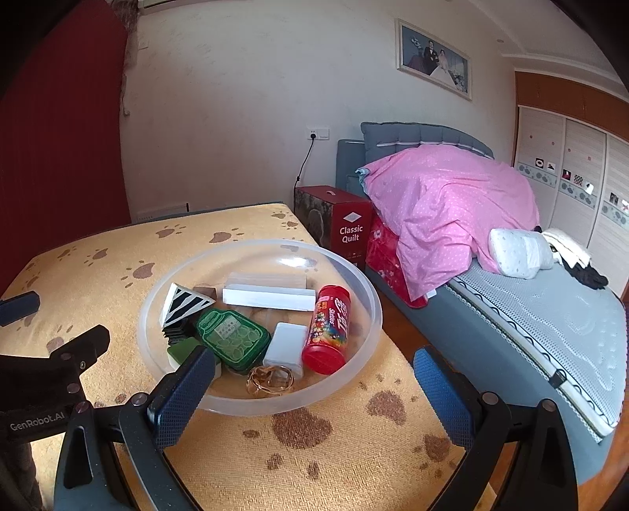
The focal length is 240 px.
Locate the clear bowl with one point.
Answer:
(366, 334)

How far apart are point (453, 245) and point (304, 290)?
0.893 metres

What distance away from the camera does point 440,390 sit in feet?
0.259

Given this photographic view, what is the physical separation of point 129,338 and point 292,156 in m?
1.605

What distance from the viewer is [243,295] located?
220 mm

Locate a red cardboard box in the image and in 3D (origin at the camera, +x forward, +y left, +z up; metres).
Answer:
(350,228), at (1.345, -0.195, 0.275)

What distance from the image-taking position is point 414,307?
3.738 ft

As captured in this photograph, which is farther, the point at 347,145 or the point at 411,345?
the point at 347,145

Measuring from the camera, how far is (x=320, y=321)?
0.615ft

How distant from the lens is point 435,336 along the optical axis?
1.034m

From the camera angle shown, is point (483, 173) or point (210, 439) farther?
point (483, 173)

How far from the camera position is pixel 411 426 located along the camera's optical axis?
0.470ft

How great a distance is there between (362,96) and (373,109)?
0.140 meters

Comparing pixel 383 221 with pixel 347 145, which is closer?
pixel 383 221

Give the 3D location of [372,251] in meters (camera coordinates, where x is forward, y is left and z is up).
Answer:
(1.415, -0.339, 0.152)

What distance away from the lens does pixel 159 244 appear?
35.2cm

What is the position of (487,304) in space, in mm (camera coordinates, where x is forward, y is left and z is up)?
(778, -673, -106)

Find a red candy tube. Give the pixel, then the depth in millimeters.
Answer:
(328, 330), 178 millimeters

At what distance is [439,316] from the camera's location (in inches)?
39.46

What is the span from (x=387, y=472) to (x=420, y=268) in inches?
41.38
